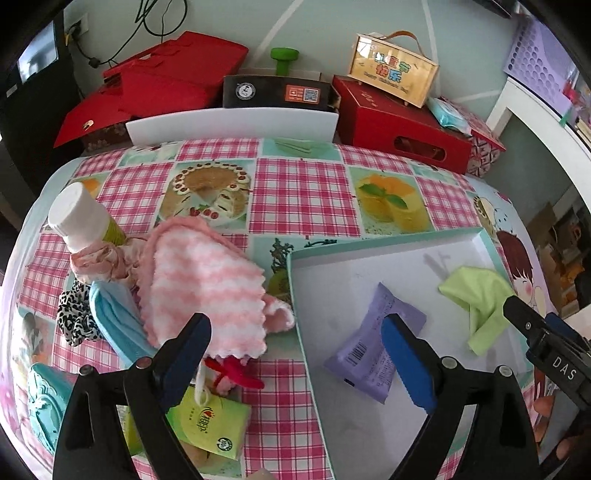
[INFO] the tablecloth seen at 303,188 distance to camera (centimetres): 27.6
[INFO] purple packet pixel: 373,350
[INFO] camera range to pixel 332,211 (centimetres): 26.2
